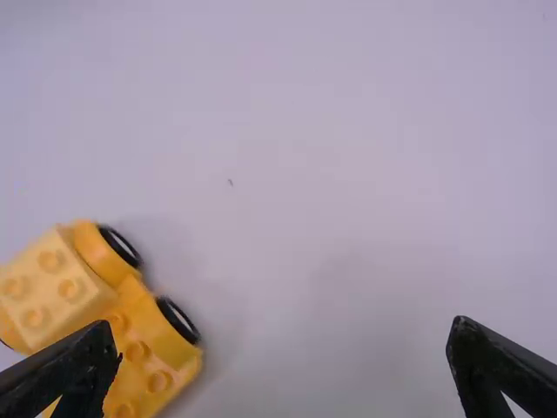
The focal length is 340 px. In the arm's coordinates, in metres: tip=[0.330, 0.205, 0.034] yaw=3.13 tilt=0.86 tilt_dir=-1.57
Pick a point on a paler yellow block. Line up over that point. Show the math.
Paler yellow block: pixel (76, 278)
Going straight down, the gripper lands at: (284, 346)
Offset right in the image ≈ -0.084 m
Offset up in the image ≈ 0.025 m
Image right, in the arm's axes = (cos(yaw), sin(yaw)) = (cos(3.13), sin(3.13)) = (-1.000, 0.012)
Image up, in the arm's axes = (-sin(yaw), cos(yaw)) = (-0.012, -1.000)
Move = offset right × image right + offset up × image up = -0.084 × (-1.000, 0.012) + 0.025 × (-0.012, -1.000) = (0.084, -0.026) m
New position = tip + move = (0.330, 0.205) + (0.084, -0.026) = (0.414, 0.179) m
Length of the move = √(0.084² + (-0.026)²) = 0.088 m
Lined up before the move (within 0.02 m)? 0.088 ≥ 0.02, so no
